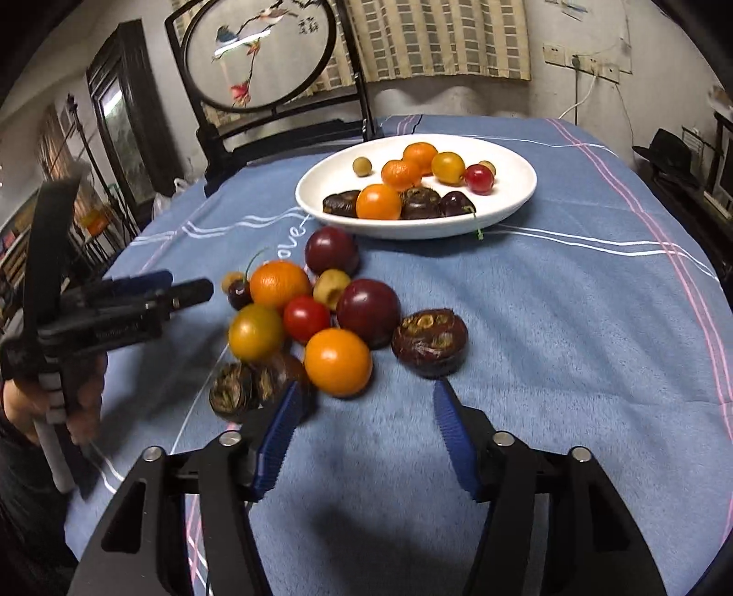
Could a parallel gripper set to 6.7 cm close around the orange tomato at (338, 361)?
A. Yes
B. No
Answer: A
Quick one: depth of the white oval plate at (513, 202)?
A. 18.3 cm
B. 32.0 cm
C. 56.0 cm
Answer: A
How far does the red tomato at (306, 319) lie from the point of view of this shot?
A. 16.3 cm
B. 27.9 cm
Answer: A
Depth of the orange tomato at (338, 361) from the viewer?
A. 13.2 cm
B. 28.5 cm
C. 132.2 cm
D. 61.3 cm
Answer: A
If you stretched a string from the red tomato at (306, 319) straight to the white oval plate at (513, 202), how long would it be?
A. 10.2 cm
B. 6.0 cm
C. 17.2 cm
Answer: C
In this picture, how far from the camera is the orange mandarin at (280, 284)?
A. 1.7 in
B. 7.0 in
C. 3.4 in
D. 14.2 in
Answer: B
